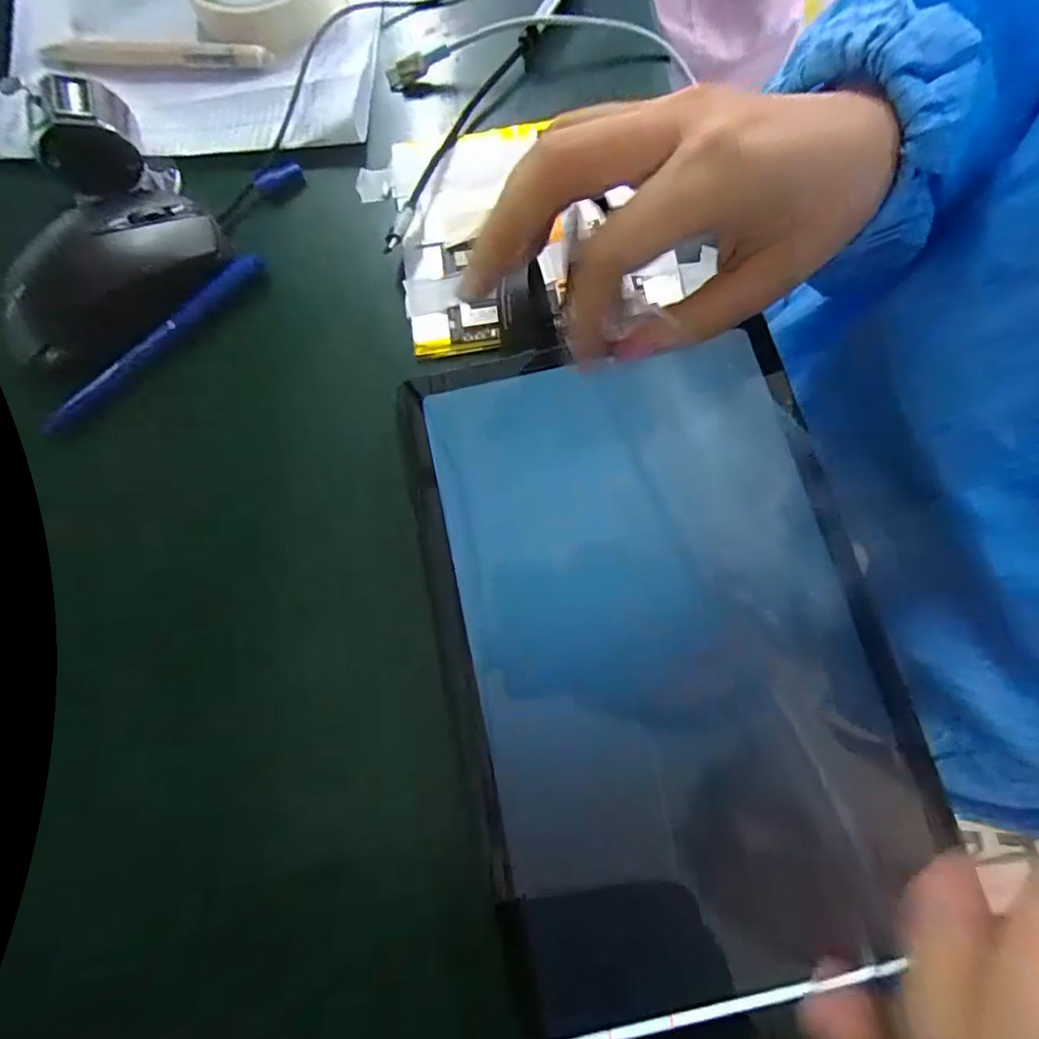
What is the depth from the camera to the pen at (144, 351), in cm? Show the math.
Edges: (46, 431), (260, 261)
Actual size parallel to the image plane ≈ 13.1 cm
Size in the image = √((260 − 46)² + (431 − 261)²) = 273 px
Focal length ≈ 570 px
Depth = focal length × actual size / size in the image = 570 × 13.1 / 273 = 27.4 cm
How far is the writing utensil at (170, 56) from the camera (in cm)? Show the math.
Edges: (40, 51), (273, 57)
Actual size parallel to the image plane ≈ 13.0 cm
Size in the image = √((273 − 40)² + (57 − 51)²) = 233 px
Depth = focal length × actual size / size in the image = 570 × 13.0 / 233 = 31.8 cm
